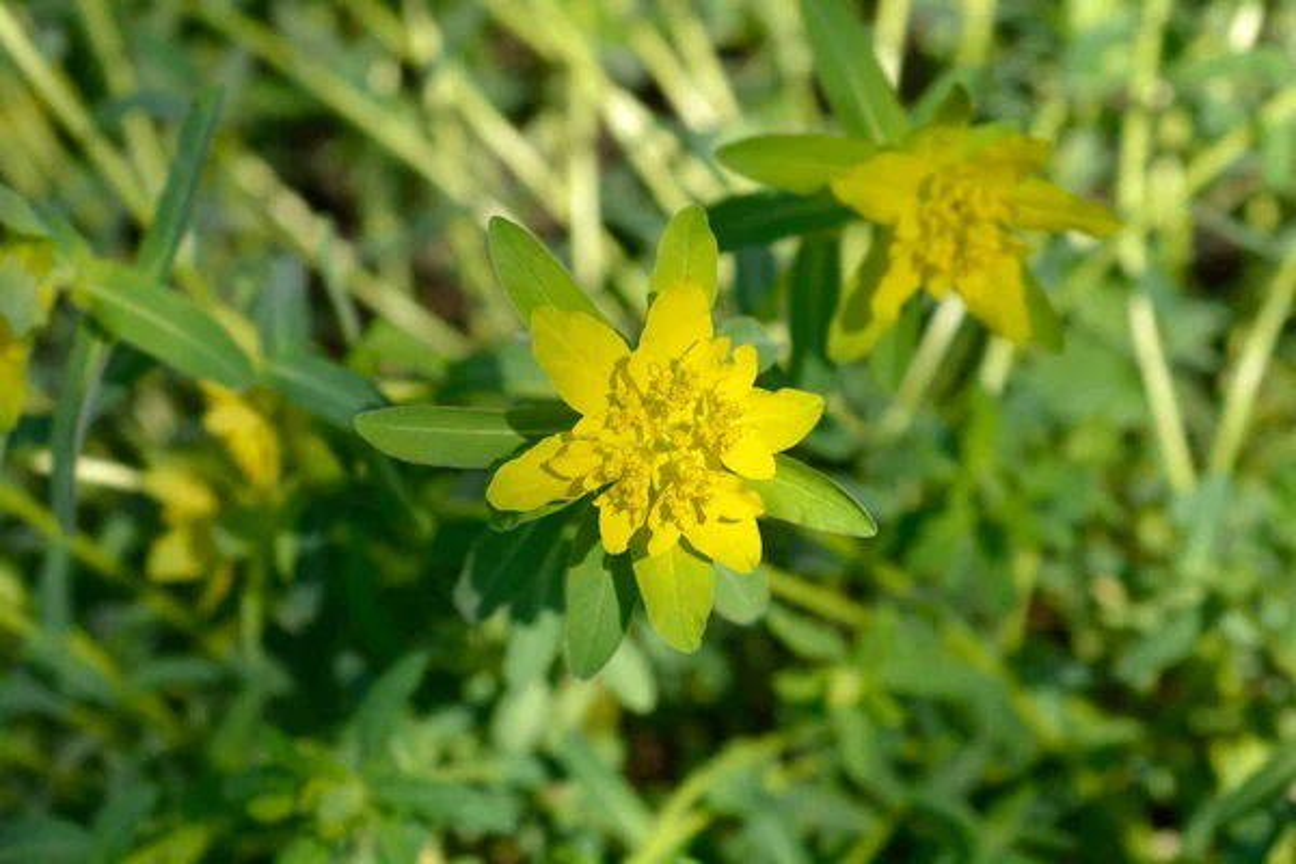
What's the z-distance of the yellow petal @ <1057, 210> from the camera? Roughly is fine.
That's 244mm.
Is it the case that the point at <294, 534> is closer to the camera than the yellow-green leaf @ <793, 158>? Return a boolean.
false
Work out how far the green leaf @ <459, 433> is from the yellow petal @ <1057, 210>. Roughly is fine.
Roughly 85mm.
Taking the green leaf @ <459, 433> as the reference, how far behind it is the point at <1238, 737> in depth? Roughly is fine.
Close to 100mm.
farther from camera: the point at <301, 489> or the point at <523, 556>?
The point at <301, 489>, I'd say.
